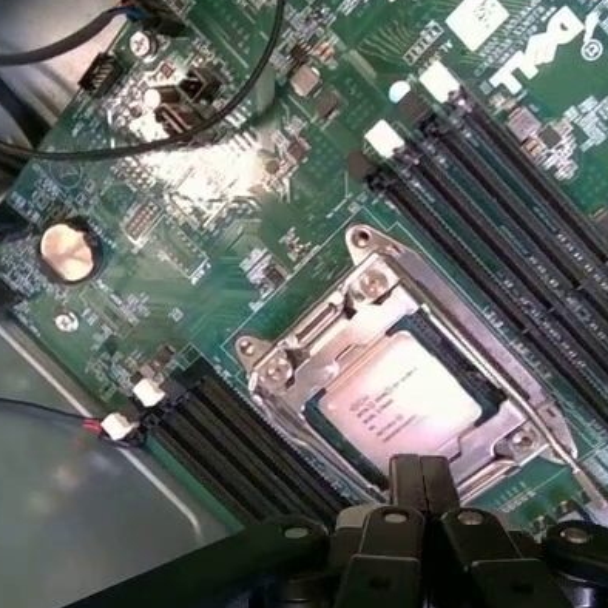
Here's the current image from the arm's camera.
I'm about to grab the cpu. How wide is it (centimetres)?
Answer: 4.2cm
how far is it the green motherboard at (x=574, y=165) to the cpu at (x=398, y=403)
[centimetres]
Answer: 9.0cm
